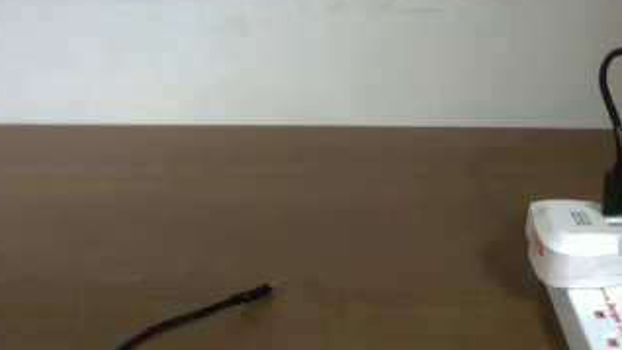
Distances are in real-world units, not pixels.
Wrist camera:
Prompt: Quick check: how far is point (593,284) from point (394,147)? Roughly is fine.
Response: Close to 271 millimeters.

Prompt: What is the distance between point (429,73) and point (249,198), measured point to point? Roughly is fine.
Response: Straight line: 219 millimeters.

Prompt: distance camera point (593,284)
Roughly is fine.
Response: Roughly 342 millimeters from the viewpoint.

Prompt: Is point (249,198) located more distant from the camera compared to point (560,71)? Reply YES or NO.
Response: NO

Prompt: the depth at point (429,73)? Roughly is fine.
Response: It's about 603 millimeters away.

